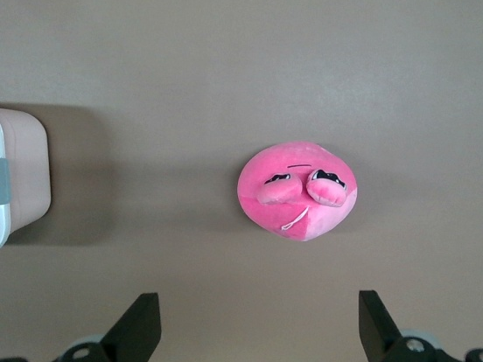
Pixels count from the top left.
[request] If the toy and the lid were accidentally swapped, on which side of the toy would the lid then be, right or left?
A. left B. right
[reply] B. right
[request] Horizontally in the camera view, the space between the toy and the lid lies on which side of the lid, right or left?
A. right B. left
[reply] A. right
